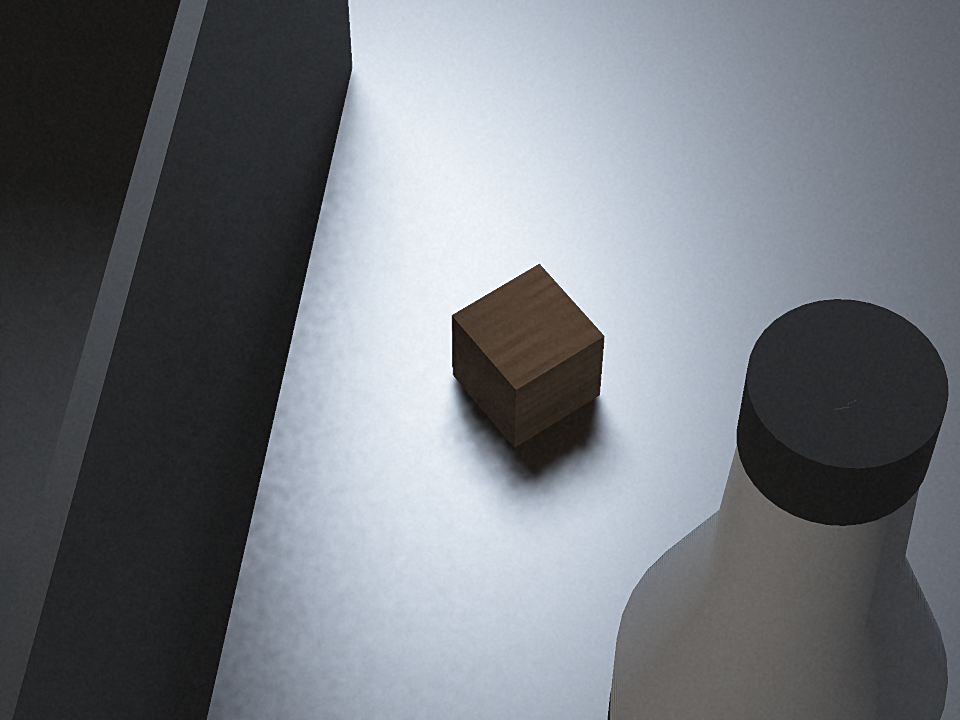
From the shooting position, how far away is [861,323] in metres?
0.367

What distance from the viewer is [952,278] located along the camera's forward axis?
0.654 metres

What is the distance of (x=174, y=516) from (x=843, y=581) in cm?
17.9

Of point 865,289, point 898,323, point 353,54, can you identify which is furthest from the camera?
point 353,54

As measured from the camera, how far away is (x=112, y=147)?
0.675 metres

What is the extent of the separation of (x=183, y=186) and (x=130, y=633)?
0.294ft

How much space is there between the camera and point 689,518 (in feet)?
2.012

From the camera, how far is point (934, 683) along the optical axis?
16.80 inches

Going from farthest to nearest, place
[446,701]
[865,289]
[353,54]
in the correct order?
[353,54] → [865,289] → [446,701]

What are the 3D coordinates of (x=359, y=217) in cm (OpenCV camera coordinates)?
(-3.3, -3.9, 66.5)

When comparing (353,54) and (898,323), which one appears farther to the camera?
(353,54)

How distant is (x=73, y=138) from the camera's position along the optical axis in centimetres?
67.6

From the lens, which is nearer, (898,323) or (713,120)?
(898,323)

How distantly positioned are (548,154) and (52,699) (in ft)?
0.967

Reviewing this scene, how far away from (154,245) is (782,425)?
15.2 centimetres

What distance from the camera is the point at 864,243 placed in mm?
661

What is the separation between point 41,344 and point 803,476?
325 mm

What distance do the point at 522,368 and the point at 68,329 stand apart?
0.410 feet

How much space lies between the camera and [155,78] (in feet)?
2.258

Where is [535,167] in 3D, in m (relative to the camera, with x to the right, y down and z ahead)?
(0.015, -0.054, 0.675)

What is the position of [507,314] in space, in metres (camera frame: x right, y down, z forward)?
(0.007, -0.012, 0.614)

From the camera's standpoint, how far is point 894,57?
2.287 feet

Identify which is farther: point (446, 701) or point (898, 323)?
point (446, 701)
